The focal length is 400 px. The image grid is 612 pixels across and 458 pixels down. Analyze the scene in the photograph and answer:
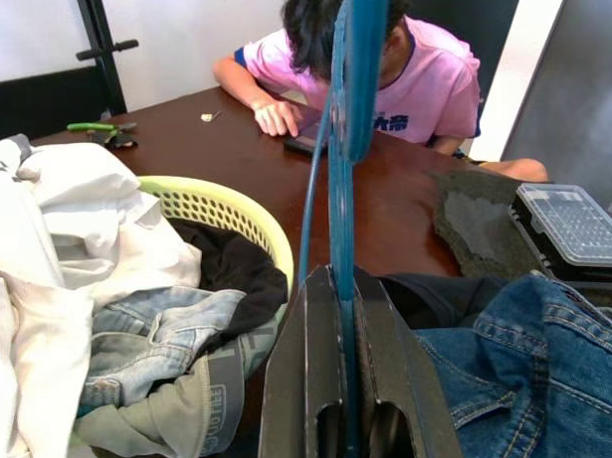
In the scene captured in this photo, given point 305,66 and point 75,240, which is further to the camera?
point 305,66

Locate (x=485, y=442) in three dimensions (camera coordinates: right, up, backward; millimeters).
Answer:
(100, -120, -227)

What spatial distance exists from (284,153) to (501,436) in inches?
23.32

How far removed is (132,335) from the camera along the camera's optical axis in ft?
1.13

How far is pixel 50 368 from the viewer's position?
25.7cm

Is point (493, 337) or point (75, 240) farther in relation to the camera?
point (75, 240)

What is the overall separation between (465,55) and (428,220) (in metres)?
0.40

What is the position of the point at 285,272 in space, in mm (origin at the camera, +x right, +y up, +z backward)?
(-19, -39, -364)

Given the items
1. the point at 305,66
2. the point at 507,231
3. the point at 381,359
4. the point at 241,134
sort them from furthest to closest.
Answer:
1. the point at 241,134
2. the point at 305,66
3. the point at 507,231
4. the point at 381,359

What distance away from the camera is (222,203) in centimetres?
45.5

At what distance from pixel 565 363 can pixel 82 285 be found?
14.77 inches

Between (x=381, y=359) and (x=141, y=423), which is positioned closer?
(x=381, y=359)

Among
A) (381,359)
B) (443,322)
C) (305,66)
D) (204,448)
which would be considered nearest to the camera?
(381,359)

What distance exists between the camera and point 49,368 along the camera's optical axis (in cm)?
25.7

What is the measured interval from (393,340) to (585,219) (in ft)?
1.77

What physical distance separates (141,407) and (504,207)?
0.54 metres

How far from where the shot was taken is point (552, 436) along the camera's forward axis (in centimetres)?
19.5

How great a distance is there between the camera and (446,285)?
40.9cm

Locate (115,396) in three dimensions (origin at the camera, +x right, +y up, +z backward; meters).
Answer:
(-0.121, -0.107, -0.256)

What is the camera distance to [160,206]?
18.54 inches

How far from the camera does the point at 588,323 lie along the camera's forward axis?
20.4 centimetres

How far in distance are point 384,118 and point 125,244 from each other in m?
0.67

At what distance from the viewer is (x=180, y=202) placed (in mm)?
474
